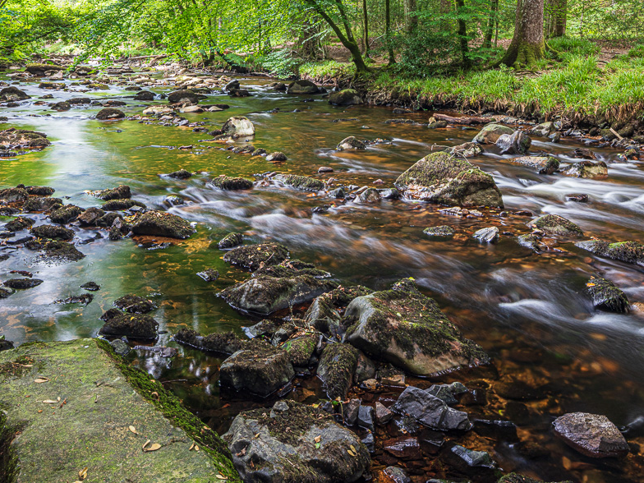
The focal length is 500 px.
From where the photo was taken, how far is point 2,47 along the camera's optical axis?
11605 mm

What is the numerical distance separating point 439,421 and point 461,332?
1416mm

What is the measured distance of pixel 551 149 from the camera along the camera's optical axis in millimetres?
11915

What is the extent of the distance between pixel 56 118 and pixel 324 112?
9.27 m

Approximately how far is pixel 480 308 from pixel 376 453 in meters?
2.52

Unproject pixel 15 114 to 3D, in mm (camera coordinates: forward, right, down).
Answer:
(17740, -10971, -4533)

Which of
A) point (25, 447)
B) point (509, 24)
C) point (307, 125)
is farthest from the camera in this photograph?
point (509, 24)

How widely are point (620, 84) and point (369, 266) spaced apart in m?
10.3

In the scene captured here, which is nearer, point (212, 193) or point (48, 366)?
point (48, 366)

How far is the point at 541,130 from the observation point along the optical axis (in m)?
13.0

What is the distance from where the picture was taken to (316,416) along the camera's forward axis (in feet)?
10.9

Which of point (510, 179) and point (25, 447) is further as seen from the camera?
point (510, 179)

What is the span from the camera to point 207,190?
951cm

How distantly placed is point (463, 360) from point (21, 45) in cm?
1244

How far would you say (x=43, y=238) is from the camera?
681cm

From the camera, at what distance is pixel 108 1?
611 inches

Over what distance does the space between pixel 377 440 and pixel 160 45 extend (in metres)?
17.1

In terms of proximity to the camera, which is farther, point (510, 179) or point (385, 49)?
point (385, 49)

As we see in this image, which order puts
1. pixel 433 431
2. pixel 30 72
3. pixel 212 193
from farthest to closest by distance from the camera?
pixel 30 72
pixel 212 193
pixel 433 431

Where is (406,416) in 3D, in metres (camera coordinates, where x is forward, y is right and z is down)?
(3.61, 0.60, 1.25)

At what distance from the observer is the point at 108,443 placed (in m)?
2.16

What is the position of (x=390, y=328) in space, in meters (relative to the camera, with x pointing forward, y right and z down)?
(4.26, 0.57, 0.73)

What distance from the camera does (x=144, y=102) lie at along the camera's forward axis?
2081 cm
